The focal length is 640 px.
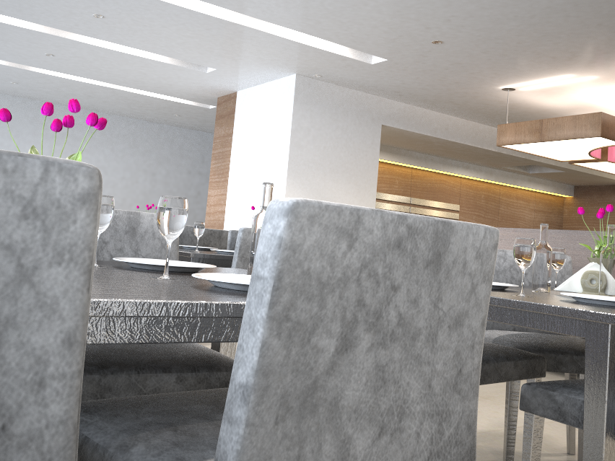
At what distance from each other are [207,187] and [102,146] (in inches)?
76.9

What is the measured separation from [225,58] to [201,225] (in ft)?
12.4

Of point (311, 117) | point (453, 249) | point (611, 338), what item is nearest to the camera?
point (453, 249)

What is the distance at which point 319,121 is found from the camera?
271 inches

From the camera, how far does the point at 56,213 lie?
0.45 metres

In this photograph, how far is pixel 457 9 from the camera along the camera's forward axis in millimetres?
4529

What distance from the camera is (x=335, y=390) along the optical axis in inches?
27.9

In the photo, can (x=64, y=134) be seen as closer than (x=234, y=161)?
No

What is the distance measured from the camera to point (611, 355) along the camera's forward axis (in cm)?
124

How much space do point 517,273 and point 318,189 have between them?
451cm

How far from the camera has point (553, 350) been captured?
6.79 ft

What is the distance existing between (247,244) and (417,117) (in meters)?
5.52

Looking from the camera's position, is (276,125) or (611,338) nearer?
(611,338)

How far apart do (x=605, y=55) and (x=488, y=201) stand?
5332 mm

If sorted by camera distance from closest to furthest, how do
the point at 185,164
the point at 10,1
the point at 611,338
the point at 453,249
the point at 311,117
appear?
the point at 453,249
the point at 611,338
the point at 10,1
the point at 311,117
the point at 185,164

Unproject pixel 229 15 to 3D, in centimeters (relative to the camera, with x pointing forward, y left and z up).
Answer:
(519, 65, 179)

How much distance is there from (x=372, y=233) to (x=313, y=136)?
6220 millimetres

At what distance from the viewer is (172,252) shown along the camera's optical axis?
1719mm

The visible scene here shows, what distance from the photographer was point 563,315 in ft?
4.23

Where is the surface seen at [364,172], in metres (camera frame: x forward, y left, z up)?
(7.26, -0.65, 0.67)

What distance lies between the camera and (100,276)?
1.01 m

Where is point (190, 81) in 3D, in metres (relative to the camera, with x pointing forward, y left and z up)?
(7.44, 1.38, 1.76)

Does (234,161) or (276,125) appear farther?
(234,161)
